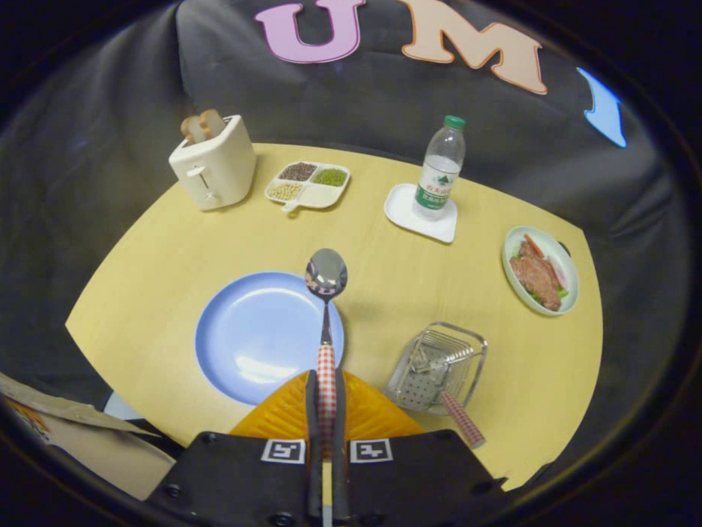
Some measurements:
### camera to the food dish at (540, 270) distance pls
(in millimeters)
351 mm.

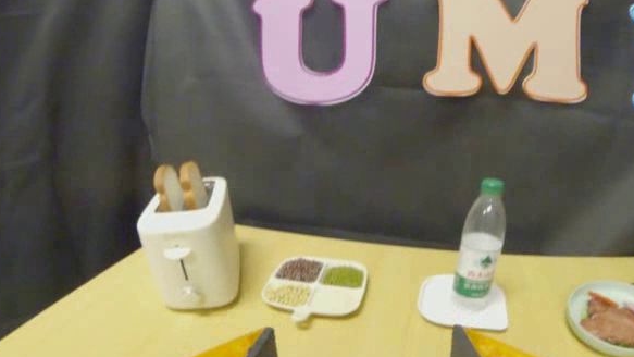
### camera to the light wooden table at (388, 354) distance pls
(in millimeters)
402 mm.

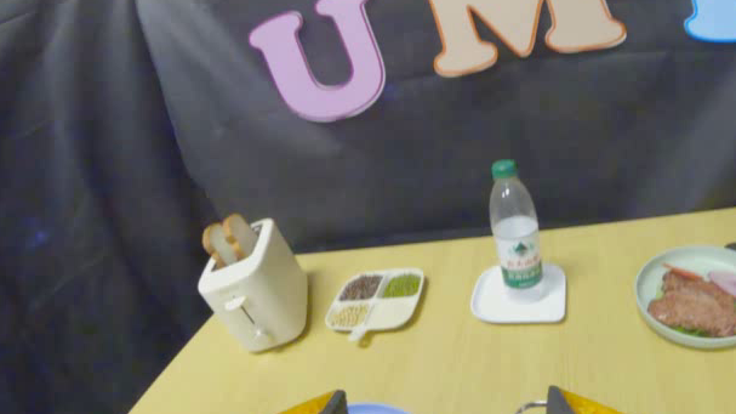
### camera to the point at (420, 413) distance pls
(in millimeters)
404 mm.

